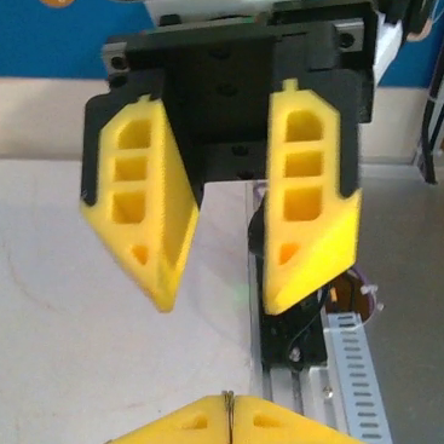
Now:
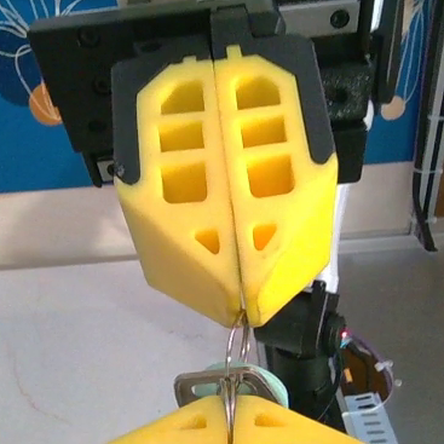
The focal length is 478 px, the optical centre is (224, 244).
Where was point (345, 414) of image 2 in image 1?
[326, 330]
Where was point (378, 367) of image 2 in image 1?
[363, 290]
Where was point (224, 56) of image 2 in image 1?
moved
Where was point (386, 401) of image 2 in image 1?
[366, 321]
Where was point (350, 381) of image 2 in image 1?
[334, 301]
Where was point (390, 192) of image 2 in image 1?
[400, 119]
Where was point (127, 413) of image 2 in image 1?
[119, 309]
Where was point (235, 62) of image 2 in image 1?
moved
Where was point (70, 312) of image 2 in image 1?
[66, 208]
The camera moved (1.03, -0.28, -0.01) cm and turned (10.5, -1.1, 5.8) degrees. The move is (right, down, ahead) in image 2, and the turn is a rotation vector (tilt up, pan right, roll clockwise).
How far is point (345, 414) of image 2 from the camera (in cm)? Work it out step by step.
Same point in image 1: (326, 330)
Lens distortion: small
With the camera's turn undone = (326, 330) rotated by (-10.5, 1.1, -5.8) degrees = (354, 413)
Parallax in x = 354 − 345 = 9 px, too small to triangulate
Depth by eye ≈ 51.1 cm
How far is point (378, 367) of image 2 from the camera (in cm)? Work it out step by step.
Same point in image 1: (363, 290)
Lens distortion: small
With the camera's turn undone = (363, 290) rotated by (-10.5, 1.1, -5.8) degrees = (386, 366)
Parallax in x = 386 − 378 = 8 px, too small to triangulate
Depth by eye ≈ 55.5 cm
